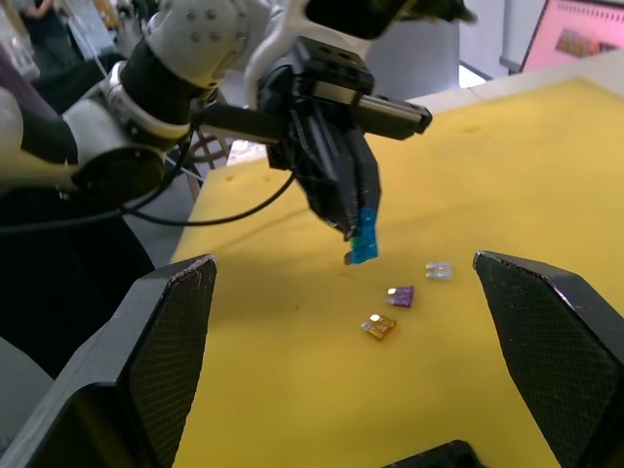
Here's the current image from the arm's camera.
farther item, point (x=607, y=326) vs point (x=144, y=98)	point (x=144, y=98)
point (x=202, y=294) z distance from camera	93 mm
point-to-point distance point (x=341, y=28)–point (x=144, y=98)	147 mm
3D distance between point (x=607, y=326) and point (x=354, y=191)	93 mm
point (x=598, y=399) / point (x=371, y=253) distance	83 mm
